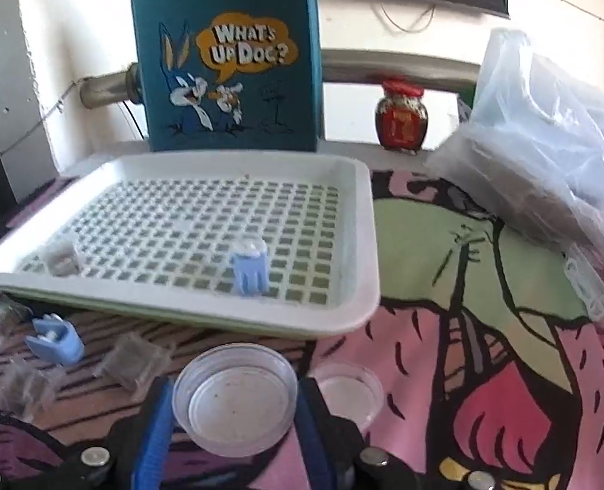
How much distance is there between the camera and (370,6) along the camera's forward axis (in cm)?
132.1

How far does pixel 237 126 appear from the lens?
51.0 cm

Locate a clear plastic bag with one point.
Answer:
(559, 149)

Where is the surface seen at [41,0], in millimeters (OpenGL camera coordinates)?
(-394, 432, -400)

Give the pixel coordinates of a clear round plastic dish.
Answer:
(237, 396)

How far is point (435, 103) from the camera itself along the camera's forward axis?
1.31 metres

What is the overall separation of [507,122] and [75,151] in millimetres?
669

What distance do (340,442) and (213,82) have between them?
51.0cm

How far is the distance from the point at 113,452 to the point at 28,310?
23.2cm

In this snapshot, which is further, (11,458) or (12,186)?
(12,186)

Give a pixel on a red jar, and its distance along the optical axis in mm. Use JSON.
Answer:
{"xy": [401, 116], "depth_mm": 509}

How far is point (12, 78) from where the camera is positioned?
423 mm

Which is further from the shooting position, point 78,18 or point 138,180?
point 78,18

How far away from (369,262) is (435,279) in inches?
2.90

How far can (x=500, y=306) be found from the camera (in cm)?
24.2

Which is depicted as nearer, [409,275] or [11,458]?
[11,458]

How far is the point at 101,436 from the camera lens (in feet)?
0.50

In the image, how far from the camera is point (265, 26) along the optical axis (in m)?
0.44

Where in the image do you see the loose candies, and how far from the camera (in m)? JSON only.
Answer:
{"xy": [134, 360], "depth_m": 0.176}

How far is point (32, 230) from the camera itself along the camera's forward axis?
0.29 metres

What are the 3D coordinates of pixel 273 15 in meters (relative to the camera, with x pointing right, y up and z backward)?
(-0.023, 0.309, -0.426)
